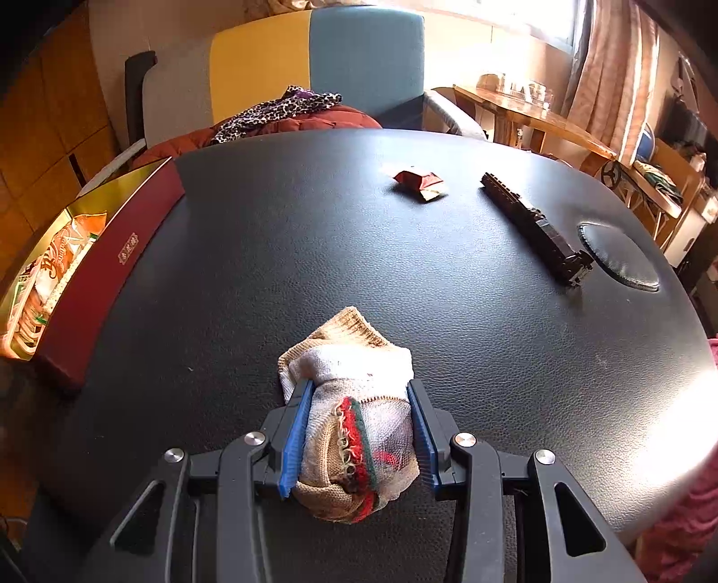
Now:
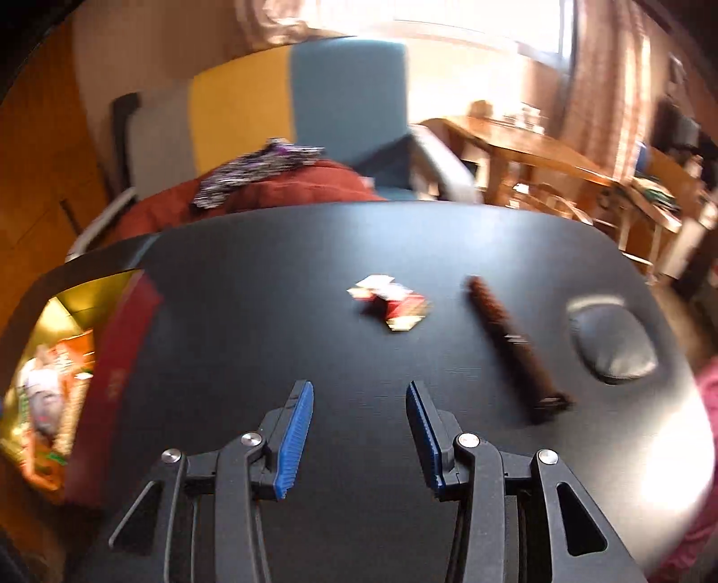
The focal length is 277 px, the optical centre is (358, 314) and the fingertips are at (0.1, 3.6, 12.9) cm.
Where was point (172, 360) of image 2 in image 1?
[185, 246]
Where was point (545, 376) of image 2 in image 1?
[563, 241]
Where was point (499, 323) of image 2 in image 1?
[516, 201]
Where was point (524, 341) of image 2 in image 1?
[540, 214]
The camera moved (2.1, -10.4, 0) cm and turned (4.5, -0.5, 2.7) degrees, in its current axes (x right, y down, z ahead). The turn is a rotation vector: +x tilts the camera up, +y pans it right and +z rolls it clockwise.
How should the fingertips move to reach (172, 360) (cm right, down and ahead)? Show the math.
In image 1: (185, 246)
Lens distortion: too large to triangulate
Depth: about 23.1 cm
Right of the camera: about -18.8 cm
Down from the camera: about 4.6 cm
From the fingertips = (right, down, depth) - fingertips = (-18.8, 4.6, 23.1) - (0.1, 3.6, 12.9) = (-18.9, 1.0, 10.2) cm
Is that point where the fingertips would close? no
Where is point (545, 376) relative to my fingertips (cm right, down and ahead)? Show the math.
In image 1: (563, 241)
Lens distortion: too large to triangulate
Depth: about 18.1 cm
Right of the camera: about 15.0 cm
Down from the camera: about 5.0 cm
From the fingertips = (right, down, depth) - fingertips = (15.0, 5.0, 18.1) - (0.1, 3.6, 12.9) = (14.9, 1.4, 5.2) cm
Is that point where the fingertips would close? no
